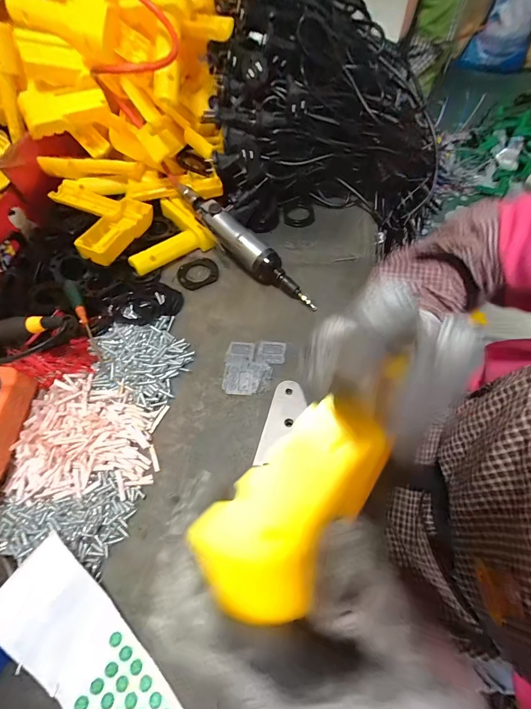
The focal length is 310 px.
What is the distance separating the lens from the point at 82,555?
27.9 centimetres

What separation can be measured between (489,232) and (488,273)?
0.128 feet

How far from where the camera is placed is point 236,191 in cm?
48.6

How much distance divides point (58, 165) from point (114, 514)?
0.50 metres

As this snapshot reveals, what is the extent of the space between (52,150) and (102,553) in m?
0.58

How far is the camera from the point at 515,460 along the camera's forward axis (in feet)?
0.81

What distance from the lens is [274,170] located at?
1.511 ft

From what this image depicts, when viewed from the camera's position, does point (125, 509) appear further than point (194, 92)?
No

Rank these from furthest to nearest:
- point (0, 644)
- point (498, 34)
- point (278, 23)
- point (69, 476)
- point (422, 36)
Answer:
point (498, 34) > point (422, 36) > point (278, 23) > point (69, 476) > point (0, 644)

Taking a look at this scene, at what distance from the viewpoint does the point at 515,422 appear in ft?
0.80

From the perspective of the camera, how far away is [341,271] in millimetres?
430

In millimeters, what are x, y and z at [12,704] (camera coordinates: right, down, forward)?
(-197, 272, 240)

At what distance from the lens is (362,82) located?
1.478ft

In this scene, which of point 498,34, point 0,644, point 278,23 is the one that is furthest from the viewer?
point 498,34

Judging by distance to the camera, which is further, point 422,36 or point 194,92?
point 422,36

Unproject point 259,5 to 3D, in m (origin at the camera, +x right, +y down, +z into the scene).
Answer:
(-0.008, -0.421, 0.373)

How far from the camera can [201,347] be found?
1.259 feet

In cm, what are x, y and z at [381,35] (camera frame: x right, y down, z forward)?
(17.8, -48.8, 47.2)

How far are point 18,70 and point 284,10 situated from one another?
35.1cm

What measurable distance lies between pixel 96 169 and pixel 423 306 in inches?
19.88

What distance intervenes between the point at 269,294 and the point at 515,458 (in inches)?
12.17

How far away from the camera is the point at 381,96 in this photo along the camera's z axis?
453 millimetres

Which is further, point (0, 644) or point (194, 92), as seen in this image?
point (194, 92)
